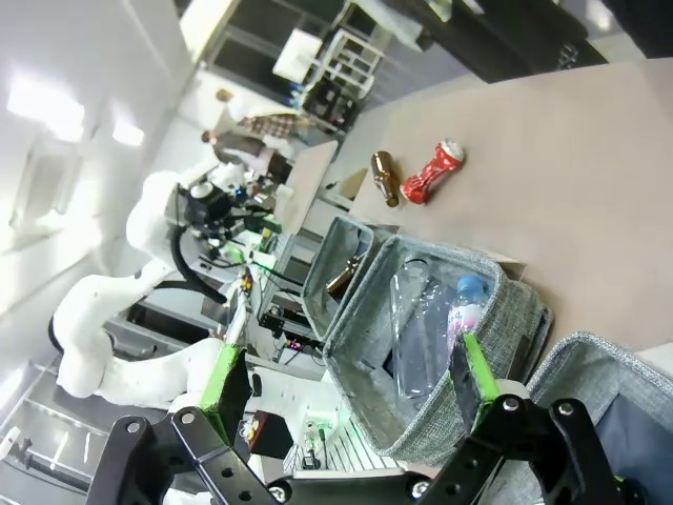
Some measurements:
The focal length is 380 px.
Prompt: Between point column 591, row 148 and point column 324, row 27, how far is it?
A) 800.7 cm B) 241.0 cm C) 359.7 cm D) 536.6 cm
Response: D) 536.6 cm

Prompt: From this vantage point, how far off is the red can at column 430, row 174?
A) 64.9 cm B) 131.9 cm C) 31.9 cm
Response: A) 64.9 cm

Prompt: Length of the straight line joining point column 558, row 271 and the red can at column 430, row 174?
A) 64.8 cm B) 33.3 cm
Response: B) 33.3 cm

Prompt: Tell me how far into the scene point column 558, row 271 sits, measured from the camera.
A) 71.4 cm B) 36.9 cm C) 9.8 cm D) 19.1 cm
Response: B) 36.9 cm

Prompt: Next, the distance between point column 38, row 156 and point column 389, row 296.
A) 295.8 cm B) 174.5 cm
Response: A) 295.8 cm

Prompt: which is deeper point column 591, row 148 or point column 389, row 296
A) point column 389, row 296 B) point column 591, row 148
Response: A) point column 389, row 296

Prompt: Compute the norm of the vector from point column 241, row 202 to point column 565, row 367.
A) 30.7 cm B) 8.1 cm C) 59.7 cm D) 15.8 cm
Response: C) 59.7 cm

